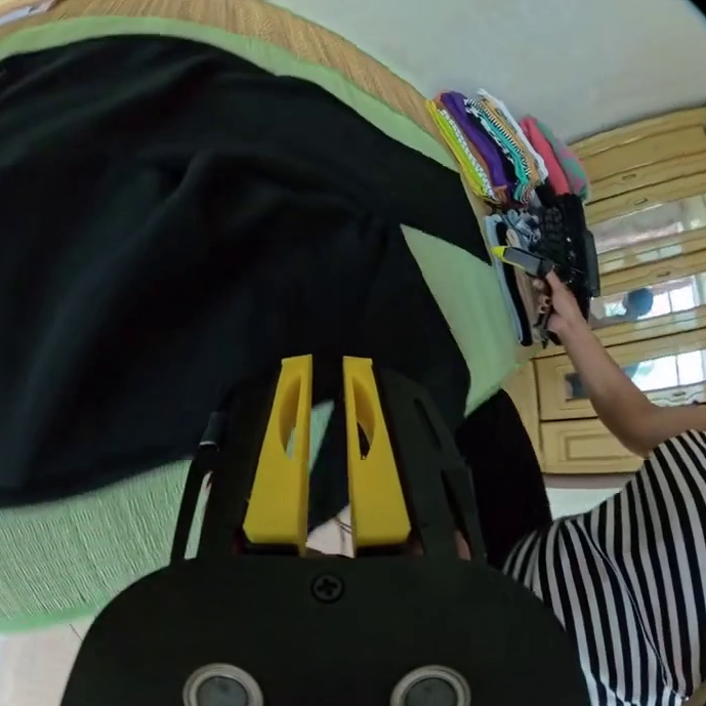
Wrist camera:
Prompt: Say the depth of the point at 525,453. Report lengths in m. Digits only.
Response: 0.489

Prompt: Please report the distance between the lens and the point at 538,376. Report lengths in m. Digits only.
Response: 1.454

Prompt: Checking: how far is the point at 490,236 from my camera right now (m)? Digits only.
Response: 0.750

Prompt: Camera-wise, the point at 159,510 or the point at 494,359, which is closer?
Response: point at 159,510

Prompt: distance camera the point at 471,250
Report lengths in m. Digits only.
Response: 0.618

